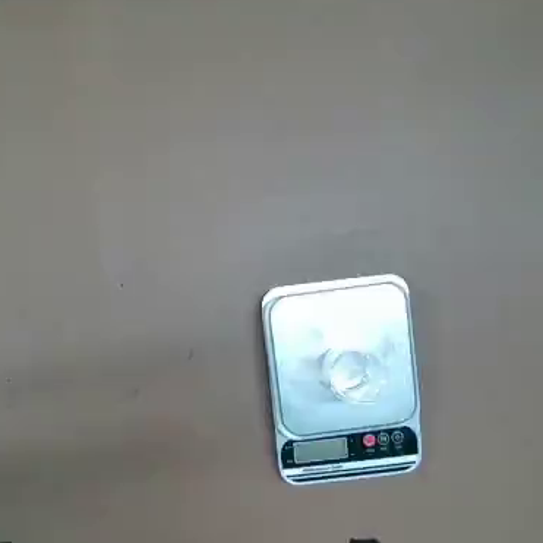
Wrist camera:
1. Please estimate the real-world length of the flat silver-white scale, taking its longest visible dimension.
20.7 centimeters
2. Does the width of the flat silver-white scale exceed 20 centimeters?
nope
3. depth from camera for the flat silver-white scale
56.5 centimeters
